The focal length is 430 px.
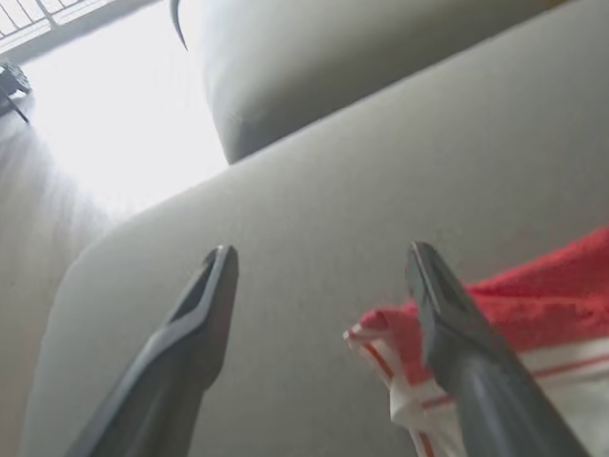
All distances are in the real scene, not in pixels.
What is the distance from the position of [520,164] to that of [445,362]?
29.3cm

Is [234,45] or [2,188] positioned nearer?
[234,45]

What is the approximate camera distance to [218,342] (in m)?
0.087

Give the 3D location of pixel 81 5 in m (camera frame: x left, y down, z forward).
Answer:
(1.773, -1.777, 3.422)

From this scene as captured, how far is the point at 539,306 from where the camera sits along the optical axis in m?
0.232

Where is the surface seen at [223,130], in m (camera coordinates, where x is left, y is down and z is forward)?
(0.132, -0.161, 0.716)

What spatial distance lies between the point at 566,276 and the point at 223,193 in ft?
1.069

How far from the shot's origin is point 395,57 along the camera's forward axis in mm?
650

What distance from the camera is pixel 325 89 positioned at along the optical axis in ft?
2.123

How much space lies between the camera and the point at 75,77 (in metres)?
2.485

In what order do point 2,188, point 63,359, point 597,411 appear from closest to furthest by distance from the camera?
point 597,411
point 63,359
point 2,188

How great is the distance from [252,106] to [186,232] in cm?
30.6

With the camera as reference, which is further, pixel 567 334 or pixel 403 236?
pixel 403 236

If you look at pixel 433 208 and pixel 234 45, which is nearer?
pixel 433 208

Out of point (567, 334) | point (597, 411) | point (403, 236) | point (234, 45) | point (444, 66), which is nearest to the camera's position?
point (597, 411)

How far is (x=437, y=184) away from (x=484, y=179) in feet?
0.117

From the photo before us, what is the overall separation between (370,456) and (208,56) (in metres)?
0.844

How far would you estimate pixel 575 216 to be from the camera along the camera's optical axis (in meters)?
0.280

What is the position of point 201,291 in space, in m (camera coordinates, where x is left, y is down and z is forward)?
(0.021, 0.013, 0.090)

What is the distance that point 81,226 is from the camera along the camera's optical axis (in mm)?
1303

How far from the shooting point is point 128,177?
56.26 inches

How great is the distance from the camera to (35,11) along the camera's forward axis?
11.047 ft

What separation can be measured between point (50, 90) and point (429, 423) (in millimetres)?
2834
